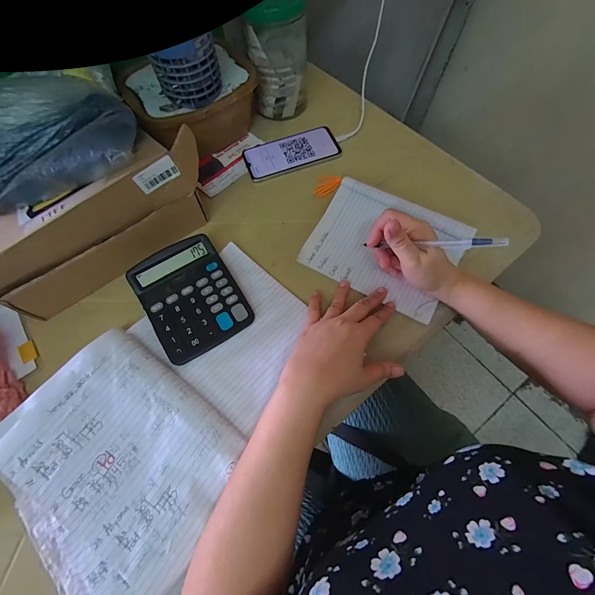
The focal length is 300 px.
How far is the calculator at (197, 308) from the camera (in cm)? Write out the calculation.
Edge pixels: (162, 250), (217, 346)
Physical size ≈ 14.6 cm
Size in pixels = √((217 - 162)² + (346 - 250)²) = 111 px
Depth = focal length · physical size / size in pixels = 300 · 14.6 / 111 = 39.5 cm
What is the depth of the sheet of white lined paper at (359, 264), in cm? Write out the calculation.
Edge pixels: (307, 239), (438, 304)
Physical size ≈ 20.4 cm
Size in pixels = √((438 - 307)² + (304 - 239)²) = 146 px
Depth = focal length · physical size / size in pixels = 300 · 20.4 / 146 = 41.9 cm
